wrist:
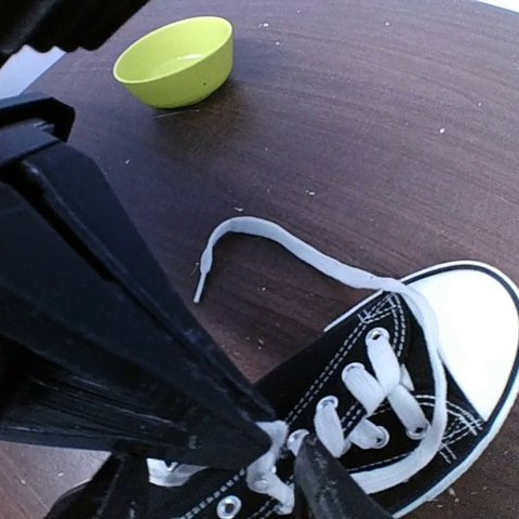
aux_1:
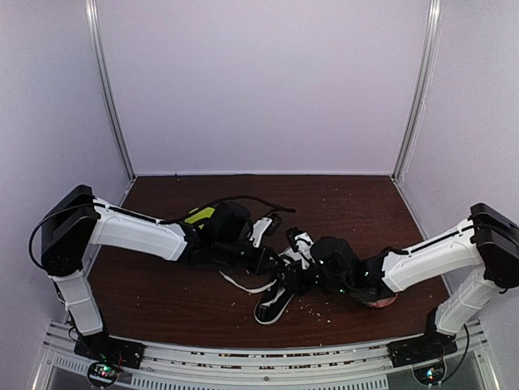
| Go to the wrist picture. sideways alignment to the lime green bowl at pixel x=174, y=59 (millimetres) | 43 left |
